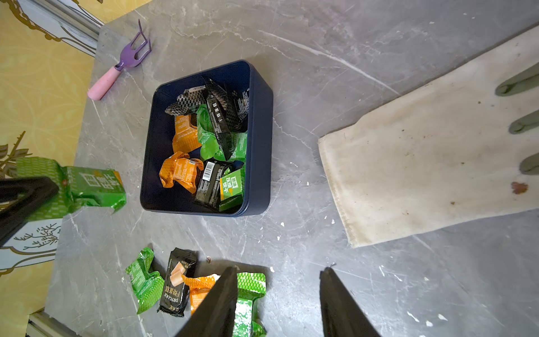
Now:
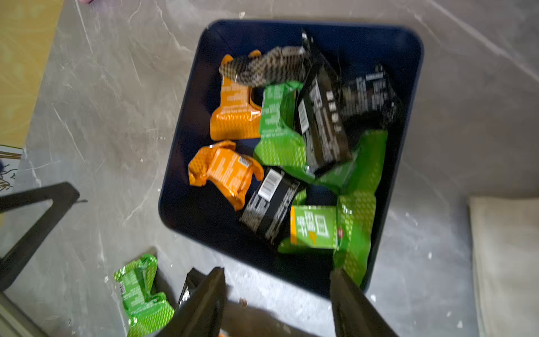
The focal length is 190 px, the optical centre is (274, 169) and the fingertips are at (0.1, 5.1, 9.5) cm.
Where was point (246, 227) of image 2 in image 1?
[199, 203]
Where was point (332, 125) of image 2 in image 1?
[217, 119]
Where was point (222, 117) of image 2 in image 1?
[179, 140]
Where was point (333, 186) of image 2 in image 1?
[242, 159]
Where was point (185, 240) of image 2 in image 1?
[169, 229]
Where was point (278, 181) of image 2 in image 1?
[212, 167]
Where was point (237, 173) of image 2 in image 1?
[189, 171]
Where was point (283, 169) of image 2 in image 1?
[215, 159]
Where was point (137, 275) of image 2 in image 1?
[140, 263]
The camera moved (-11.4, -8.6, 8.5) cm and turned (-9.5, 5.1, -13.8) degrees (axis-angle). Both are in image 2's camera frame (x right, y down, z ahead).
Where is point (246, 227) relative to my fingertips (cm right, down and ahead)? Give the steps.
Match in image 1: (199, 203)
Lens distortion: small
Corrected for the turn = (199, 203) rotated by (9.5, -5.1, 13.8) degrees = (177, 151)
Shift in y = 151 - 227 = -76 px
Pixels from centre = 151 - 169 = -18 px
Depth = (focal length * move down - pixels from centre * move ahead) / shift = (190 * (-8.6) - (-18) * 8.5) / (-76) = (-1634 - (-153)) / (-76) = -1481 / (-76) = 19.5 cm
Right of the camera ≈ -2.9 cm
Down from the camera ≈ 5.6 cm
Offset = (right, down, depth) - fingertips = (-2.9, 5.6, 19.5) - (0.1, 5.1, 9.5) = (-3.0, 0.5, 10.0) cm
Is that point where the fingertips would close? no
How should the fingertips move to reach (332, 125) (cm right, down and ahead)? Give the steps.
Match in image 1: (217, 119)
Lens distortion: small
Corrected for the turn = (217, 119) rotated by (9.5, -5.1, 13.8) degrees = (213, 66)
Shift in x = 213 - 332 = -119 px
Pixels from centre = 213 - 274 = -61 px
Depth = (focal length * move right - pixels from centre * move ahead) / shift = (190 * (-11.4) - (-61) * 8.5) / (-119) = (-2166 - (-518.5)) / (-119) = -1647.5 / (-119) = 13.8 cm
Right of the camera ≈ 4.3 cm
Down from the camera ≈ -3.0 cm
Offset = (right, down, depth) - fingertips = (4.3, -3.0, 13.8) - (0.1, 5.1, 9.5) = (4.2, -8.1, 4.3) cm
Is that point where the fingertips would close? no
